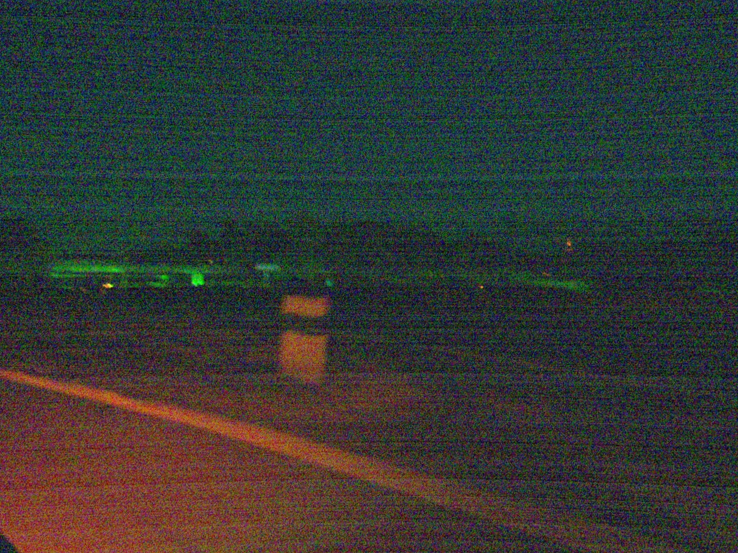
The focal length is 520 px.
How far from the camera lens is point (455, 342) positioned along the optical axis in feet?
37.0

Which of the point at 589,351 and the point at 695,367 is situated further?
the point at 589,351

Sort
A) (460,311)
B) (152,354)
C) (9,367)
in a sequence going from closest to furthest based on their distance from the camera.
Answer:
(9,367)
(152,354)
(460,311)

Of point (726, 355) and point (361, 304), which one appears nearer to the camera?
point (726, 355)

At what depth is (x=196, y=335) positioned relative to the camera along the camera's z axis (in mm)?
13197

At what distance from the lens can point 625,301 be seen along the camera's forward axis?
15.5 metres

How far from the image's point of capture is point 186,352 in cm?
1036

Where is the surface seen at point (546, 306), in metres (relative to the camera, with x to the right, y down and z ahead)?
(6.44, 1.06, 18.52)

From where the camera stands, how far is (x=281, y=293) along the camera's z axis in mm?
40099

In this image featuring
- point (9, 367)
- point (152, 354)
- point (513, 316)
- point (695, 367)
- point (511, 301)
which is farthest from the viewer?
point (511, 301)

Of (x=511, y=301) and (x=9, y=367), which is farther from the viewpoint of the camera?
(x=511, y=301)

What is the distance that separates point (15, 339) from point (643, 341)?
590 inches

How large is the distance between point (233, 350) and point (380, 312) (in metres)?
12.8

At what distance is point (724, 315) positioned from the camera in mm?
13472

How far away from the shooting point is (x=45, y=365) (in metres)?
8.47

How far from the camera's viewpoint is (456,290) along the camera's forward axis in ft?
74.2

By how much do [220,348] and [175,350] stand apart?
51.2 inches

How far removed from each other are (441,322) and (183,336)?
7393 mm

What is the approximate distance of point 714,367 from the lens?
732cm

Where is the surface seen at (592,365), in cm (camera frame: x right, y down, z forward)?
(340, 132, 774)

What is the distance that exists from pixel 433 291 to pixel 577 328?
10.8m

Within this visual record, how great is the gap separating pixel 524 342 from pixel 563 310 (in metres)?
8.39

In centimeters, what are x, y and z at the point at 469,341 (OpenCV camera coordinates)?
(222, 138, 1140)
